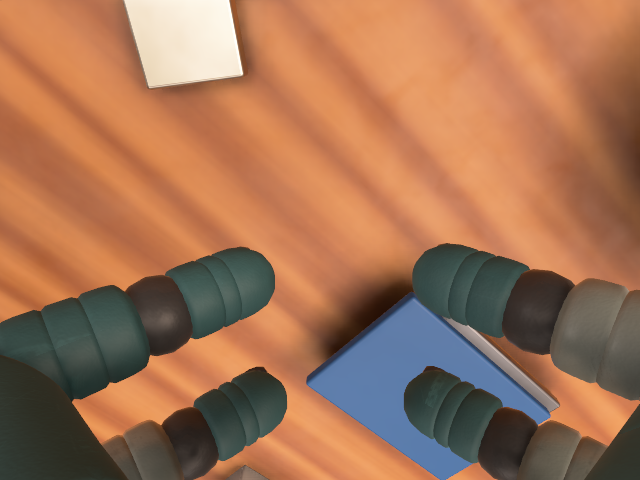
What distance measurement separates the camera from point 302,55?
0.703ft

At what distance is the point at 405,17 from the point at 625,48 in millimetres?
108

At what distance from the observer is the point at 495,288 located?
3.19 inches

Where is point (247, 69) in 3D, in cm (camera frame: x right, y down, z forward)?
(-3.6, -8.5, 21.5)

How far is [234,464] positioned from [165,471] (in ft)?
0.96

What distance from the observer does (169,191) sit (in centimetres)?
24.8

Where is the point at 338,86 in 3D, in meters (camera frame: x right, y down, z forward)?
(0.009, -0.078, 0.220)

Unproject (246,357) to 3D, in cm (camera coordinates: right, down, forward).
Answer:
(-5.1, 8.2, 30.0)

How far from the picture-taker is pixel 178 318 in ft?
0.27

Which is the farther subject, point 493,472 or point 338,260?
point 338,260

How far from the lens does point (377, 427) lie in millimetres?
280

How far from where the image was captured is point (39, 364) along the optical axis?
69 millimetres

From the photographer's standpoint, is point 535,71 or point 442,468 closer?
point 535,71

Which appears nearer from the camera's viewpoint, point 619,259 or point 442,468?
point 619,259

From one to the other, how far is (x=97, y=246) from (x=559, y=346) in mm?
262

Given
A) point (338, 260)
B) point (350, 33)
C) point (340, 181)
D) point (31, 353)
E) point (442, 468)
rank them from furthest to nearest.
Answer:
point (442, 468)
point (338, 260)
point (340, 181)
point (350, 33)
point (31, 353)

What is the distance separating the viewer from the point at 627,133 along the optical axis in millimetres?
225

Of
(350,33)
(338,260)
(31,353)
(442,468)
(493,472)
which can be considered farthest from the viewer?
(442,468)

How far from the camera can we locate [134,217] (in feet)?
0.84

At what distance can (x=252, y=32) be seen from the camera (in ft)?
0.69

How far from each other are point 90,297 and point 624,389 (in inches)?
3.61

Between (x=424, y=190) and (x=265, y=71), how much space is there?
0.350 ft

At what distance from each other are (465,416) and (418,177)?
0.527ft
